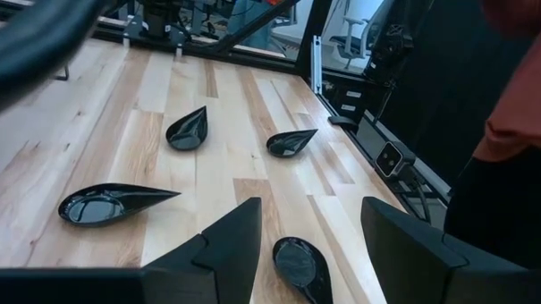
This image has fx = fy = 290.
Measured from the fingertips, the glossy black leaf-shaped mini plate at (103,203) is 22.9 cm away.
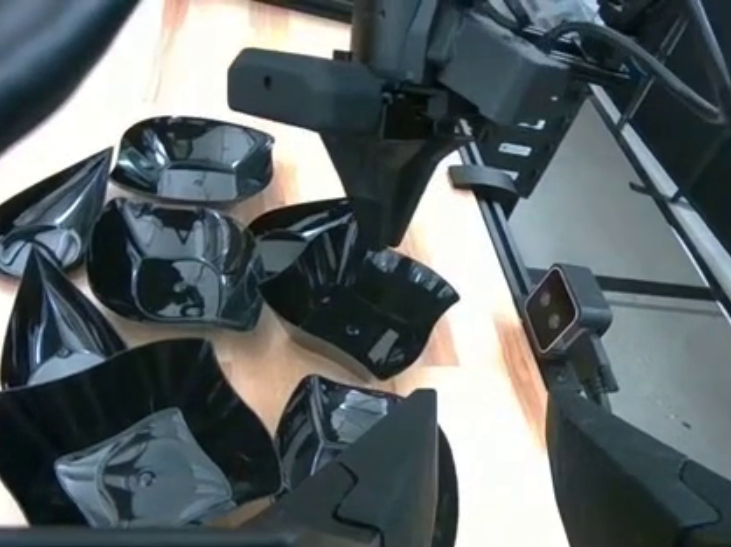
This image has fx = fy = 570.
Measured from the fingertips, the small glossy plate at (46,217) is 29.9 cm away.
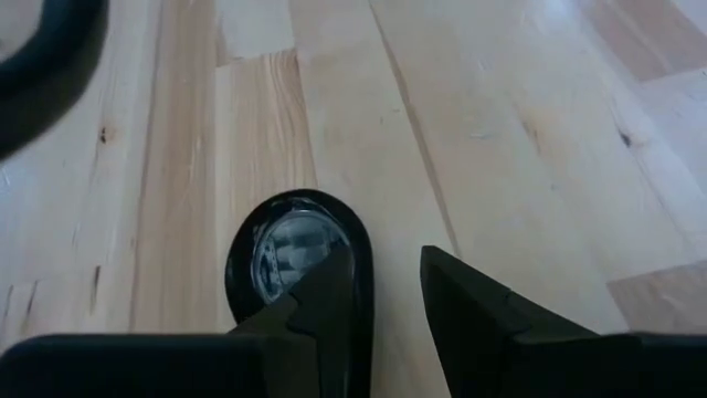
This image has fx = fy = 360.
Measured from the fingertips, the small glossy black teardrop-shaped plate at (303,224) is 3.8 cm away.
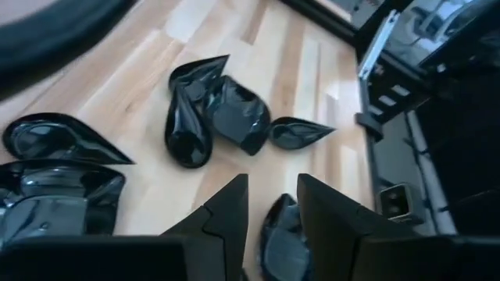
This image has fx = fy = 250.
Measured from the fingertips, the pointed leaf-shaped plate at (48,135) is 19.6 cm away.
